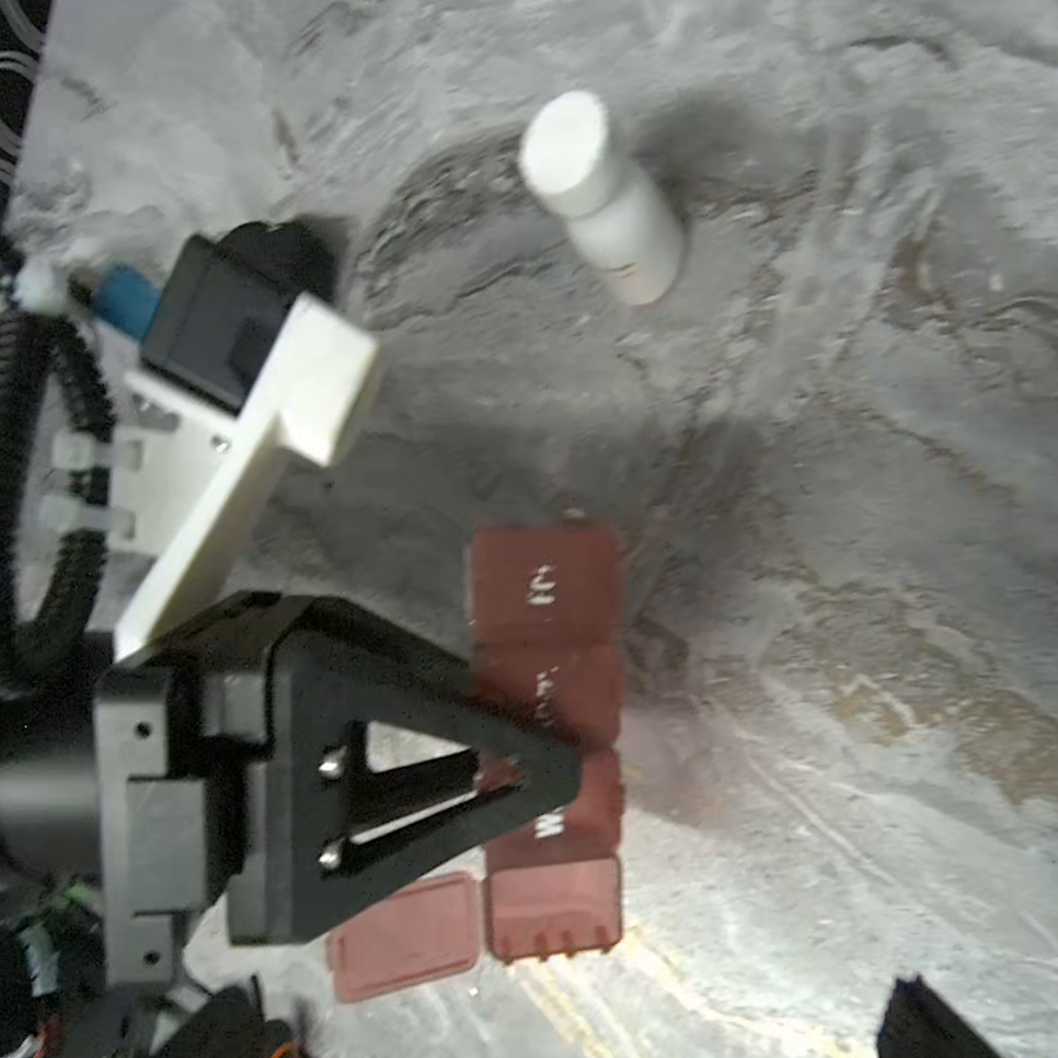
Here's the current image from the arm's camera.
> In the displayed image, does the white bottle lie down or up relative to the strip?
Up
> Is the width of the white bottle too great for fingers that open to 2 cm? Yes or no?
Yes
